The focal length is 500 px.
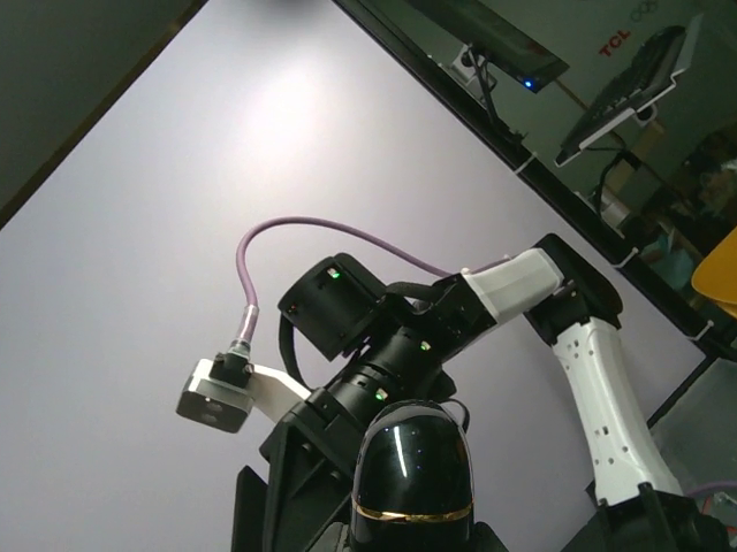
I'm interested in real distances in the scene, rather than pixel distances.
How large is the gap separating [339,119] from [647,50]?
1.670 feet

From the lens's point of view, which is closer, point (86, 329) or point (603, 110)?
point (603, 110)

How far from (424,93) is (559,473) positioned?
605mm

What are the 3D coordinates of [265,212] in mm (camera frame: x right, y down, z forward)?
(-150, -94, 757)

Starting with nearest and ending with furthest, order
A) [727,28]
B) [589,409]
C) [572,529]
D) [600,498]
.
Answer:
[600,498], [589,409], [572,529], [727,28]

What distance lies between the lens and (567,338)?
54.8 centimetres

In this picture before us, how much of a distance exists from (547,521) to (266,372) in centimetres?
62.0

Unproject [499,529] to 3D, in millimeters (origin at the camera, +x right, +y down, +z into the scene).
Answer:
(198, 384, 737)

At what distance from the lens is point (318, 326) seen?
1.155 feet

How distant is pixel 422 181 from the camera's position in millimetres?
740

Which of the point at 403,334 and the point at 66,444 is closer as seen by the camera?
the point at 403,334

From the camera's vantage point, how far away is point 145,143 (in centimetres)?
77.0

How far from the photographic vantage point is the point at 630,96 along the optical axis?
57.7 centimetres

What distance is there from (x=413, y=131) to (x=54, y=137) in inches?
20.60

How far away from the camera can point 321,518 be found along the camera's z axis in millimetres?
252

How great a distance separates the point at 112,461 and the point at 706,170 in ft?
10.10

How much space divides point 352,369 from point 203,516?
23.18 inches

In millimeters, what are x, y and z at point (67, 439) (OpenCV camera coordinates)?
(-448, 246, 782)

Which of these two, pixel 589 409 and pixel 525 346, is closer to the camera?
pixel 589 409

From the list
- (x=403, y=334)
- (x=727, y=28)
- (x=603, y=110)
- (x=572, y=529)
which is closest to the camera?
(x=403, y=334)

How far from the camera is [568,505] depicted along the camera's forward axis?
73.1 cm

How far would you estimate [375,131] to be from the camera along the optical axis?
2.437 feet

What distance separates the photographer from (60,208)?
2.561ft
